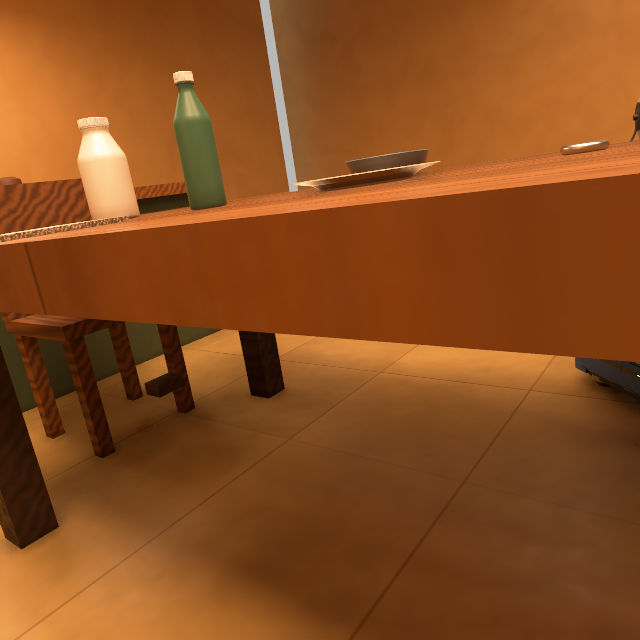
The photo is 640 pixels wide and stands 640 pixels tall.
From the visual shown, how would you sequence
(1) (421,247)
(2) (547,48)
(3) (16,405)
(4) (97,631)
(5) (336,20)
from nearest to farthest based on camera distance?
(1) (421,247) → (4) (97,631) → (3) (16,405) → (2) (547,48) → (5) (336,20)

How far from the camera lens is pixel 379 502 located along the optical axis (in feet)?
4.260

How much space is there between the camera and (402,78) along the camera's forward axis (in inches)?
229.94

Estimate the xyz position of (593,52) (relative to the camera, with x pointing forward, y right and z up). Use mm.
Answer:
(4712, 2513, 2458)

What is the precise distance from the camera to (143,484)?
5.096ft

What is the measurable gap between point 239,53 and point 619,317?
20.835 feet

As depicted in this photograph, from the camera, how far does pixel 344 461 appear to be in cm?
151.1

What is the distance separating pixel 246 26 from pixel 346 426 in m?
5.591

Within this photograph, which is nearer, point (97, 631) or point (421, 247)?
point (421, 247)

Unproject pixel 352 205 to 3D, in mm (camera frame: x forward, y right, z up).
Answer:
(323, 20, 72)

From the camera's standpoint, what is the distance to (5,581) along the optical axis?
1218 mm

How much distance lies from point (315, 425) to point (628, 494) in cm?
93.0

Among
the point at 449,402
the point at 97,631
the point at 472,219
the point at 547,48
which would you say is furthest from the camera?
the point at 547,48

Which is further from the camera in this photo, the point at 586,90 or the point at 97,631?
the point at 586,90

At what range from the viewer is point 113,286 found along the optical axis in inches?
20.39

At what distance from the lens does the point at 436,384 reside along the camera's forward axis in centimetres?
194.3

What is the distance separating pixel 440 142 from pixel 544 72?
122.0 cm

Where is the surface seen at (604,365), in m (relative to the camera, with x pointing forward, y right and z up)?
(1.623, 0.901, -0.144)

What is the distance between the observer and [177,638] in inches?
38.75

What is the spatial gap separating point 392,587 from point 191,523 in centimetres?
56.6

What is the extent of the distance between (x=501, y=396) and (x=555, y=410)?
0.191m

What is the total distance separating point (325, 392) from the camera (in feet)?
6.644

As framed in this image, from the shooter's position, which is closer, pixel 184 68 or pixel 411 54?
pixel 184 68
